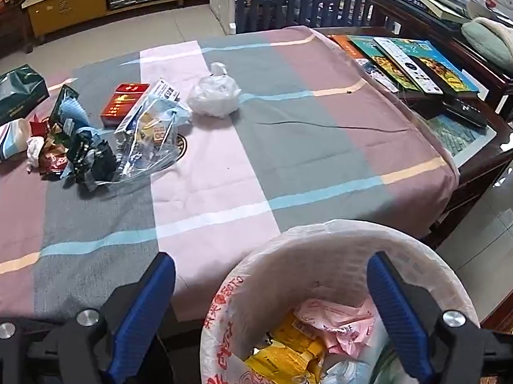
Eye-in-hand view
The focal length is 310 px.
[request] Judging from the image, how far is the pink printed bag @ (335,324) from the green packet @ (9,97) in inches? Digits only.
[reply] 25.5
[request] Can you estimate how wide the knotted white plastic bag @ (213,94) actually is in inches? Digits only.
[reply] 2.9
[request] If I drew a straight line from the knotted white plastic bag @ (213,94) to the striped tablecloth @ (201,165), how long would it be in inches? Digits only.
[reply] 4.1
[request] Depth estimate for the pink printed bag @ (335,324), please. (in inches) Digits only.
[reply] 14.6
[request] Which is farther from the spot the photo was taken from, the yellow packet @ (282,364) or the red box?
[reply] red box
